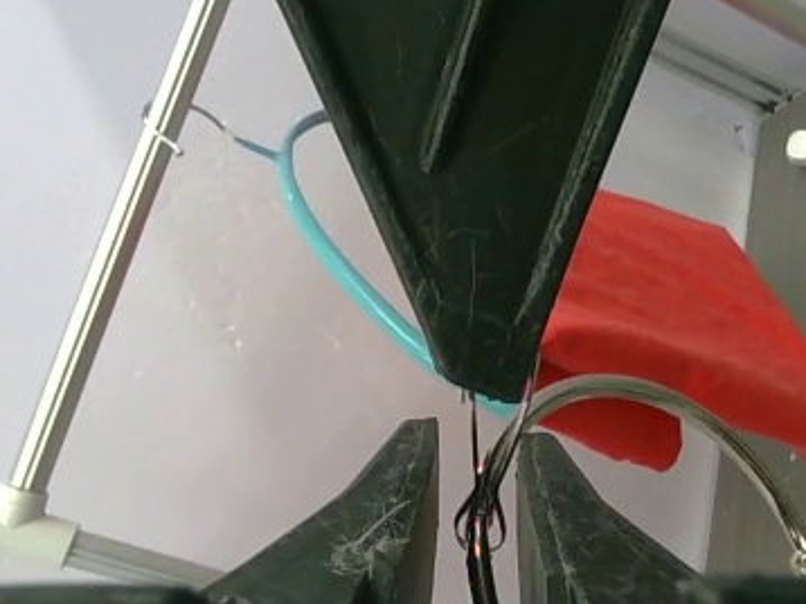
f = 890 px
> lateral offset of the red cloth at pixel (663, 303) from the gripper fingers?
10.4 centimetres right.
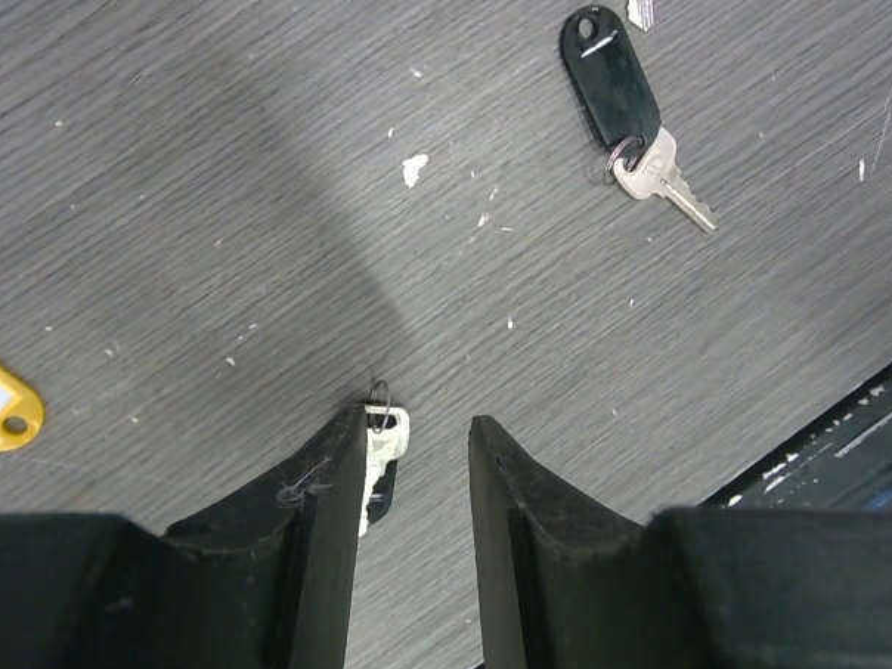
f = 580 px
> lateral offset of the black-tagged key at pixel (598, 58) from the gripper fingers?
5.7 centimetres right.
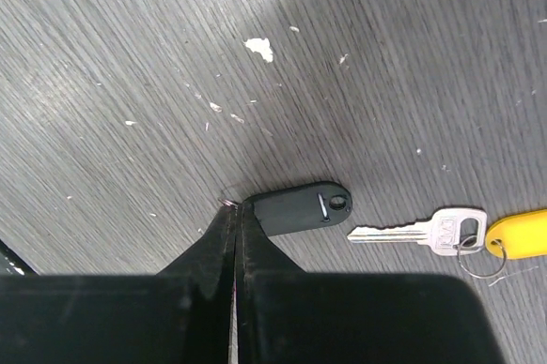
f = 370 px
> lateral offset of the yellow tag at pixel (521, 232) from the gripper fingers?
10.9 centimetres right.
